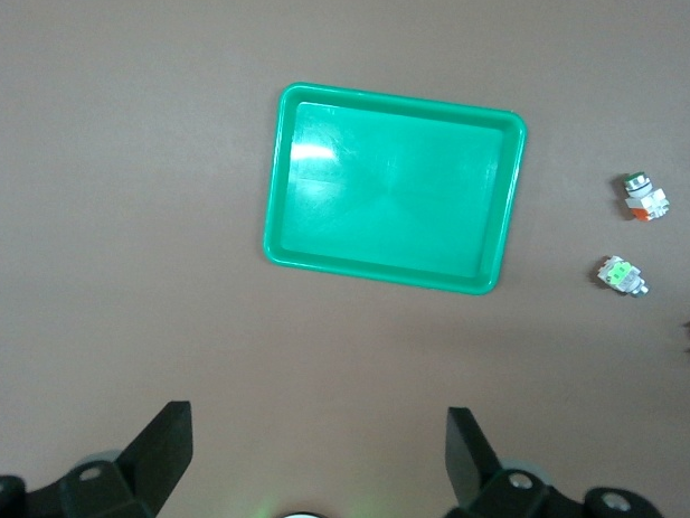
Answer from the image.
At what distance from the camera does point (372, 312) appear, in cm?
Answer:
About 65.1 centimetres from the camera.
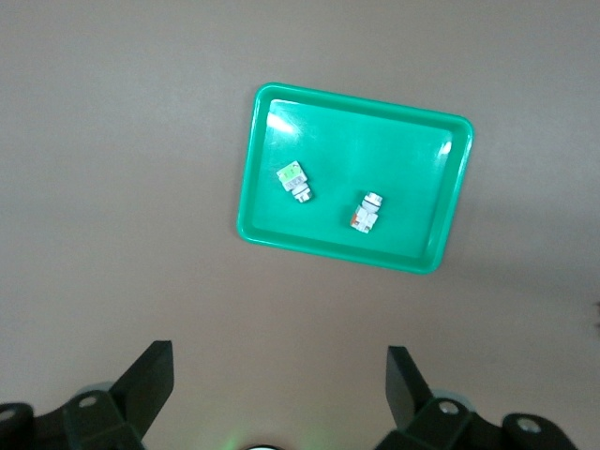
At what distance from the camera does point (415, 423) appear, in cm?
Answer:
About 9.8 centimetres from the camera.
